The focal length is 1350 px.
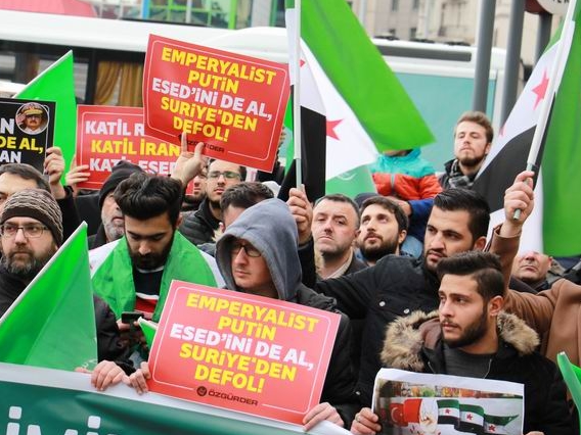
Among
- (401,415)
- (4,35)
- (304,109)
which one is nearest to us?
(401,415)

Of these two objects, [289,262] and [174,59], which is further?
[174,59]

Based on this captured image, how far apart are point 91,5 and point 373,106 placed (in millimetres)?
57487

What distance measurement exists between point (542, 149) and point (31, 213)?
2.30m

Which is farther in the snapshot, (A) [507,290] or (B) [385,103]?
(B) [385,103]

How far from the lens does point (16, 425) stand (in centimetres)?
450

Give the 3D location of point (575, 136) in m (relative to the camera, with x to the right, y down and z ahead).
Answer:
(1.37, -0.39, 6.55)

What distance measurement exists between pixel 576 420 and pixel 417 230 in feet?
13.1

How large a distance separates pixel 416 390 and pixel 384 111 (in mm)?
3203

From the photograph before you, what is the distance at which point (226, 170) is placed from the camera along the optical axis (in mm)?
8280

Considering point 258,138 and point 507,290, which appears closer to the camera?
point 507,290

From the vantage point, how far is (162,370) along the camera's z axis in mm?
4546

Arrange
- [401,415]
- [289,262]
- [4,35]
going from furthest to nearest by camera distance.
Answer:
[4,35] > [289,262] > [401,415]

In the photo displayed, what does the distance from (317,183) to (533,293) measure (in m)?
1.23

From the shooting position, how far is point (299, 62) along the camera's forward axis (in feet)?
20.5

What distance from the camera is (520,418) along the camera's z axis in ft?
14.0

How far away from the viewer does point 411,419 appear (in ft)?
14.2

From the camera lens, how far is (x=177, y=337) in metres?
4.54

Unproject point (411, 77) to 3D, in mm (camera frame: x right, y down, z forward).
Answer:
(1637, -1902, 18346)

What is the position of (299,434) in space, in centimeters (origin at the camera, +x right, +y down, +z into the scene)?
(3, 72, 447)

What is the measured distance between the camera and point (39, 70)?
19502 millimetres

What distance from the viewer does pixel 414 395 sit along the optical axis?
14.2ft

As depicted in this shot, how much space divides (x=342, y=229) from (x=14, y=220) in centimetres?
189
